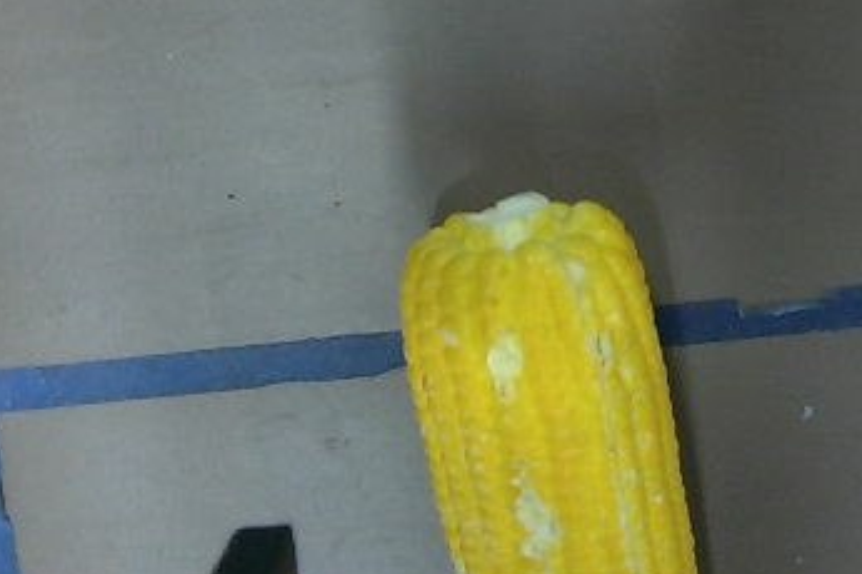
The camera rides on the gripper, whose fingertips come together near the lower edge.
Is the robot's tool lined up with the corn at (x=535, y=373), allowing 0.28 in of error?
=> nope
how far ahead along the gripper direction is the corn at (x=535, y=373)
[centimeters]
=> 5.4 cm.
